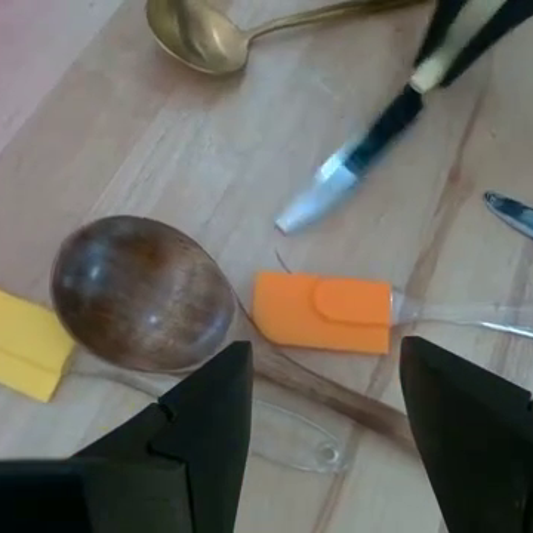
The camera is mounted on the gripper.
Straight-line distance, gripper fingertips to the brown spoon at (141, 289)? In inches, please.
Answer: 3.7 inches.
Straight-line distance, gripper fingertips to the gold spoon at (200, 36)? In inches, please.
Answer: 7.0 inches.
